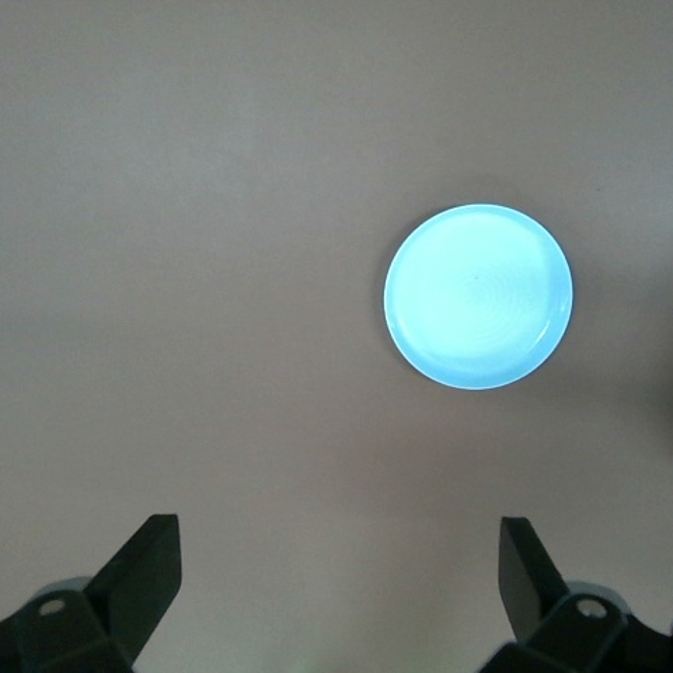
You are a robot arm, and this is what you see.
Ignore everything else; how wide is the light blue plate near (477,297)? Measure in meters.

My estimate is 0.186 meters.

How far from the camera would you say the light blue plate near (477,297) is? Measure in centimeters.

55.1 centimeters or so.

